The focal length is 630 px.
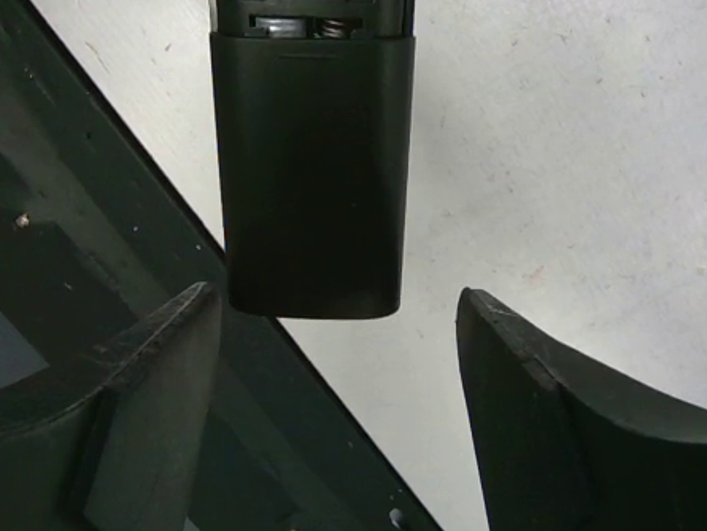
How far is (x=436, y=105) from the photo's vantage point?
27.8 cm

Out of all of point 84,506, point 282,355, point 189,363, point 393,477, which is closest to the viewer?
point 84,506

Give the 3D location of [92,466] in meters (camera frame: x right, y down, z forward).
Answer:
(-0.031, 0.024, 0.075)

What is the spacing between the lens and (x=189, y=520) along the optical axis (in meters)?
0.413

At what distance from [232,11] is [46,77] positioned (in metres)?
0.229

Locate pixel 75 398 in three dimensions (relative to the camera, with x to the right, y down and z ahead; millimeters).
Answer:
(-35, 17, 80)

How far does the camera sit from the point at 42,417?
0.071 m

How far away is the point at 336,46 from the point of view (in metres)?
0.112

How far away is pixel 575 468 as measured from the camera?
0.243 feet

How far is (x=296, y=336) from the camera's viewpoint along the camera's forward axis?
0.341 m

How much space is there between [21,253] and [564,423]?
0.335 metres

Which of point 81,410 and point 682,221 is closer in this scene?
point 81,410

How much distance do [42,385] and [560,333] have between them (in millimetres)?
276

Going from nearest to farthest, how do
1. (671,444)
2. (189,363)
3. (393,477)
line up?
(671,444) < (189,363) < (393,477)

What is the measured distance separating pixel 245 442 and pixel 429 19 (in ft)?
0.843

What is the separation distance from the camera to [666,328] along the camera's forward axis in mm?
310

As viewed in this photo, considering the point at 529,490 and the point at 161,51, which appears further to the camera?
the point at 161,51

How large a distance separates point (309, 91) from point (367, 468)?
298mm

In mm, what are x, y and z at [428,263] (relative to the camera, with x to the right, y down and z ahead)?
(37, -2, 312)

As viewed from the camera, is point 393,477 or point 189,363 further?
point 393,477

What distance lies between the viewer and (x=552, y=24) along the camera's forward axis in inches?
10.13

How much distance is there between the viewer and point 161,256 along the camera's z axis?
330mm

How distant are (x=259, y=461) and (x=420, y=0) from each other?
272 mm
